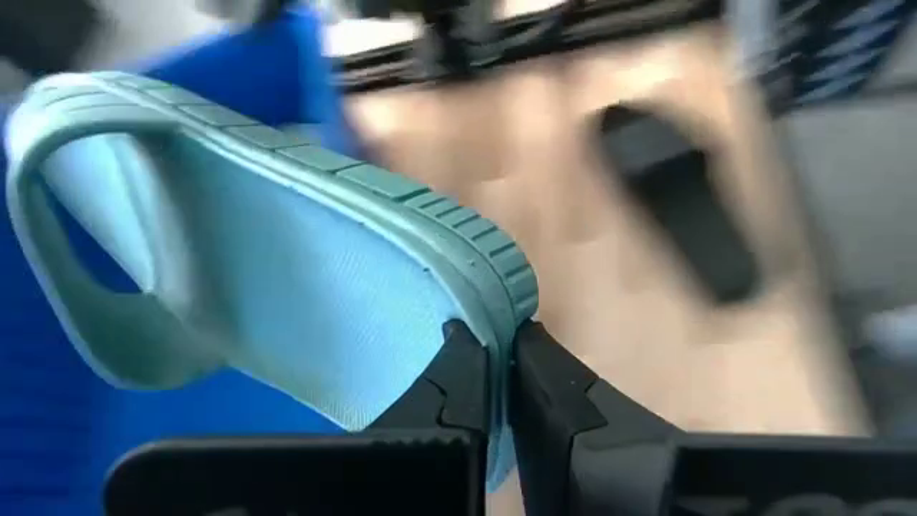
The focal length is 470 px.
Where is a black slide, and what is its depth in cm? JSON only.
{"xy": [654, 159], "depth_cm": 49.1}
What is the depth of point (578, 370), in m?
0.078
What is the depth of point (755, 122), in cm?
53.3
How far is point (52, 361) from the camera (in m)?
0.517
